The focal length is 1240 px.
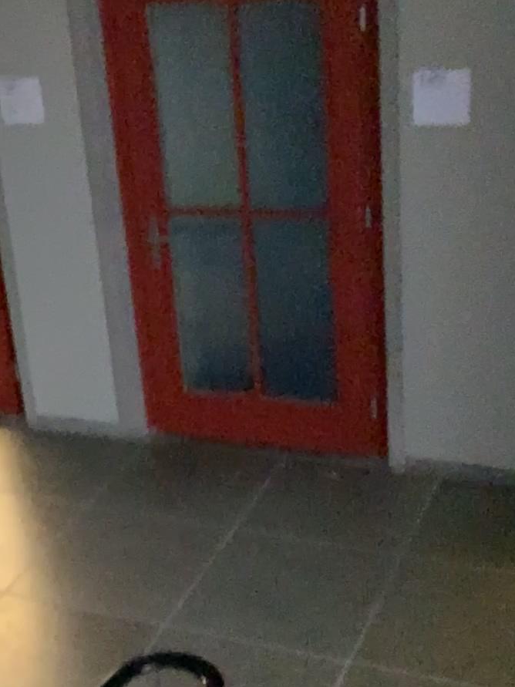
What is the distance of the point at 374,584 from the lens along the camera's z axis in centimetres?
458

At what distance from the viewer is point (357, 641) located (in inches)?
168

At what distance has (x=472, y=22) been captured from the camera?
4.54 metres

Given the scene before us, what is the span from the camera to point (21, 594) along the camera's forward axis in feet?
15.3

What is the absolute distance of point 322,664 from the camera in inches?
164

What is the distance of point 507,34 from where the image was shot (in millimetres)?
4514
